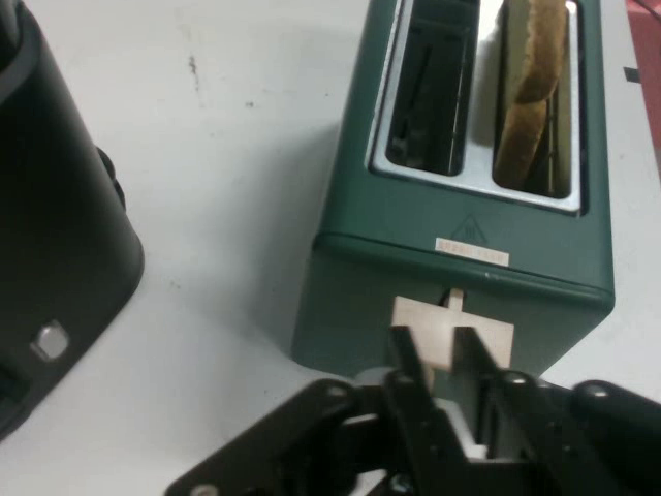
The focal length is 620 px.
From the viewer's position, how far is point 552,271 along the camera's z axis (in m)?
0.257

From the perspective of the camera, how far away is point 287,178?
47.4cm

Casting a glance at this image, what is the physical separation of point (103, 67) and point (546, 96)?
1.234 ft

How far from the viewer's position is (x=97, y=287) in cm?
36.0

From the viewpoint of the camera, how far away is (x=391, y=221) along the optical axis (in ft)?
0.859

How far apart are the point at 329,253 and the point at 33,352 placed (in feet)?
0.595

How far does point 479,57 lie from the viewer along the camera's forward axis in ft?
1.046

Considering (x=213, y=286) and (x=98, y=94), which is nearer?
(x=213, y=286)

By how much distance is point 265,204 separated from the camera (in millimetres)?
460

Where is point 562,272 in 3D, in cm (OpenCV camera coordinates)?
(9.5, 1.0, 25.7)

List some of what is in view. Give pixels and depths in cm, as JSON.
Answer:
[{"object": "green toaster", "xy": [413, 300], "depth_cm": 27.7}, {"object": "black coffee maker", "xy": [52, 268], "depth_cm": 31.2}, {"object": "slice", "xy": [530, 89], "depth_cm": 27.2}, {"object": "pale lever", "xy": [439, 321], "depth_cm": 26.0}]

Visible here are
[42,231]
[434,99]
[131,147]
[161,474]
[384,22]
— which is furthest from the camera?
[131,147]

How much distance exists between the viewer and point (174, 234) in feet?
1.438

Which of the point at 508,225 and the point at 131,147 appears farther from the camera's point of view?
the point at 131,147

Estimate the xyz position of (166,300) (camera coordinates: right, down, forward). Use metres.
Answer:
(-0.108, 0.035, 0.411)

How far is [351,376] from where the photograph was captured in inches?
15.09

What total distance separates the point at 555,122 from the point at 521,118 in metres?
0.034

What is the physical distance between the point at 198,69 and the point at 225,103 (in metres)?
0.044
